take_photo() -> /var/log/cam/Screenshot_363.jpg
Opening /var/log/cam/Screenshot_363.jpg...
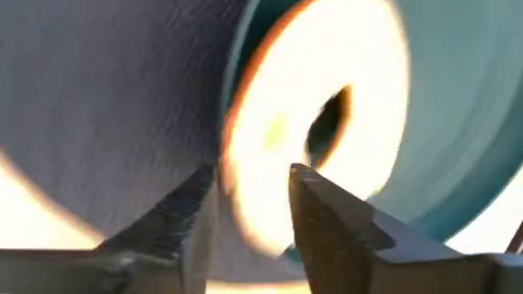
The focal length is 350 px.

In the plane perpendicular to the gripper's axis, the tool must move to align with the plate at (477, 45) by 146 millimetres right and 23 millimetres up.
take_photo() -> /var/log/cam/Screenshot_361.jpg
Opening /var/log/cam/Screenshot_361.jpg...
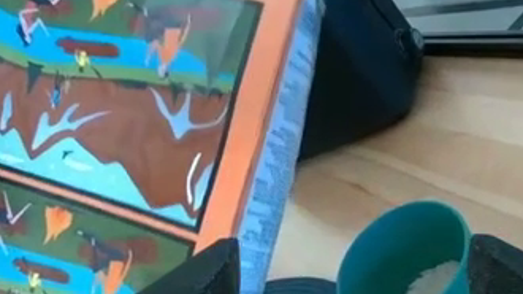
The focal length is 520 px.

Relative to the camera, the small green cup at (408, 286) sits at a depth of 318 millimetres.
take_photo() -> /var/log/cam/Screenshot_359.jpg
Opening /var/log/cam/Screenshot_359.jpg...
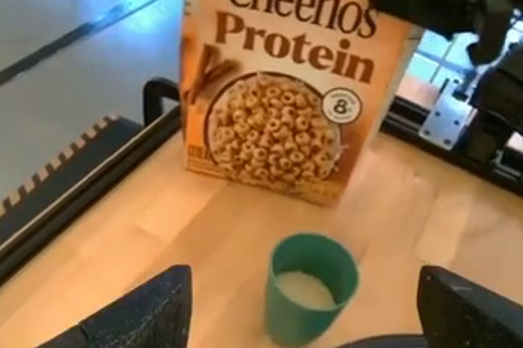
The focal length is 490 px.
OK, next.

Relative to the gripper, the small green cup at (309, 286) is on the right.
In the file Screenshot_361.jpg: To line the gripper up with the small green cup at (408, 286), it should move 55 millimetres right and 121 millimetres down.
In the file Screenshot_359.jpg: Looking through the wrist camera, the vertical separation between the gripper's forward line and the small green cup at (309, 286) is 187 millimetres down.
